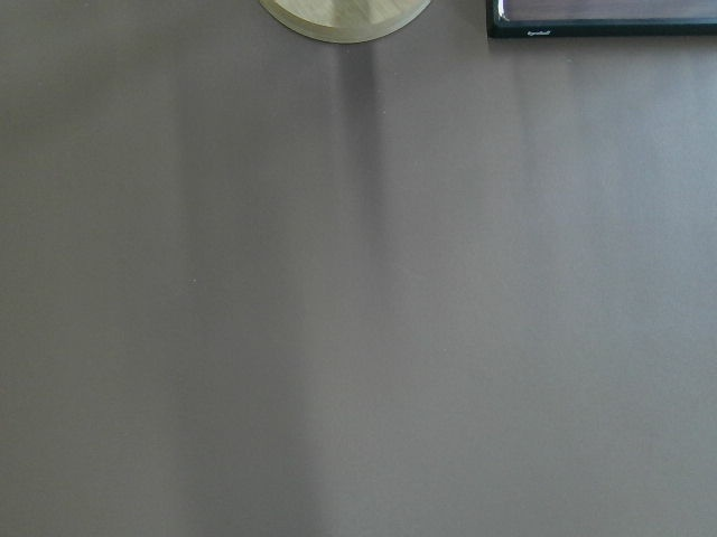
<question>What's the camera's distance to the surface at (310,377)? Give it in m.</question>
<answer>0.354 m</answer>
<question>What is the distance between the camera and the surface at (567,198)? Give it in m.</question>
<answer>0.361 m</answer>
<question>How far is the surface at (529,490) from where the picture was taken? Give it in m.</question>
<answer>0.352 m</answer>
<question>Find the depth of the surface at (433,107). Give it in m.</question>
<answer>0.363 m</answer>
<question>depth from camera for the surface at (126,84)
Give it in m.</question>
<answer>0.363 m</answer>
